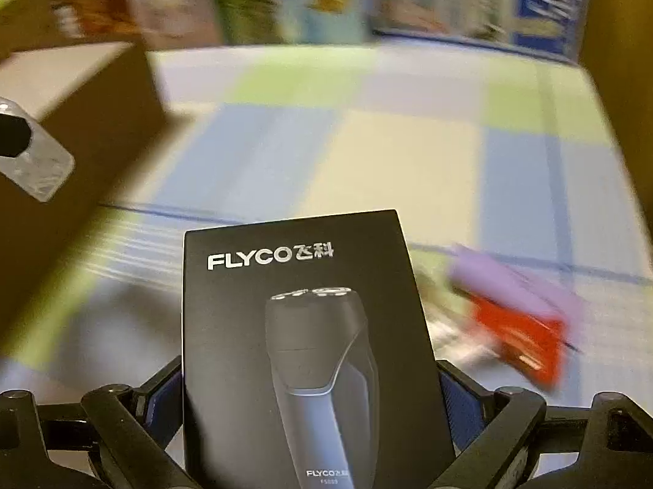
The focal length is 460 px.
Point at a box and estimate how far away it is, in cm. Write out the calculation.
Pixel: (312, 378)
Opposite edges: (183, 376), (432, 352)
Span in pixels = sqrt((432 - 183)**2 + (376 - 352)**2) = 250 px
True span ~ 6.7 cm
Distance = focal length * true span / span in pixels = 460 * 6.7 / 250 = 12.3 cm
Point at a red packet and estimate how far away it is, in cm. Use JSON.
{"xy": [533, 342], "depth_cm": 25.2}
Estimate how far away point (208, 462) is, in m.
0.106
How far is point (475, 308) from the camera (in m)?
0.288
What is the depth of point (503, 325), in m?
0.261
